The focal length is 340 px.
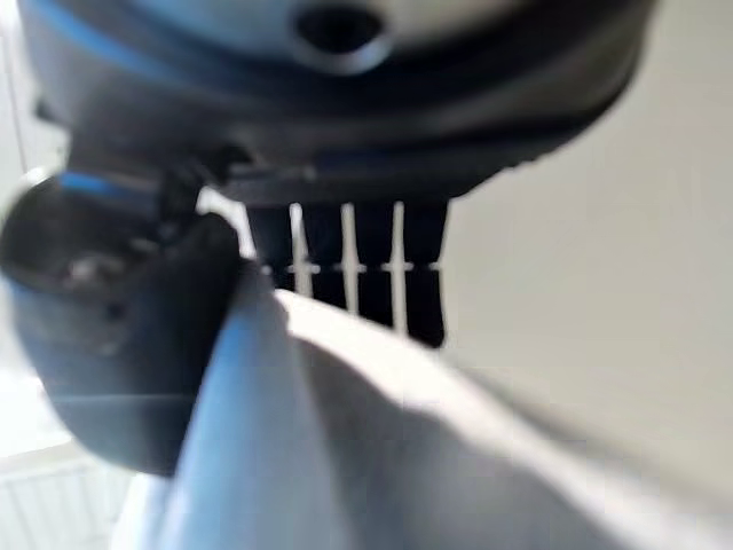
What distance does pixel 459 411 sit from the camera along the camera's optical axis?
9.2cm

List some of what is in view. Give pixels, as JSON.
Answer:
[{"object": "cloth", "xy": [378, 460]}]

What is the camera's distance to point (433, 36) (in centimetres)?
4.5

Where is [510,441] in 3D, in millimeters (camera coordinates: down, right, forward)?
(41, 38, 91)

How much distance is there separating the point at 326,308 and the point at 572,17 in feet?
0.27

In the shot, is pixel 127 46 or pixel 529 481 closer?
pixel 127 46

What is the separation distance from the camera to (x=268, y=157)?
5.7cm

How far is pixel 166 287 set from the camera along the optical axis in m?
0.06

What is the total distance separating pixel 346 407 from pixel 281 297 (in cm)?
4.0

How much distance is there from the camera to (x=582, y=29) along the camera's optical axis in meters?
0.04

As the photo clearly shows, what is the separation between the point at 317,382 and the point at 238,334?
0.02 m

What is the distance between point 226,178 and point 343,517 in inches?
2.52

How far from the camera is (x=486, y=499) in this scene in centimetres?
6.7

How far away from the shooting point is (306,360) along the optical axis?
0.269ft

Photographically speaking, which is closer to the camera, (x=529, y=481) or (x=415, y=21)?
(x=415, y=21)

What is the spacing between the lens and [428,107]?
5.1 centimetres

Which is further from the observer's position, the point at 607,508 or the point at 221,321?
the point at 607,508

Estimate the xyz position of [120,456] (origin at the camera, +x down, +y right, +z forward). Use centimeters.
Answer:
(3.5, -5.0, 7.0)
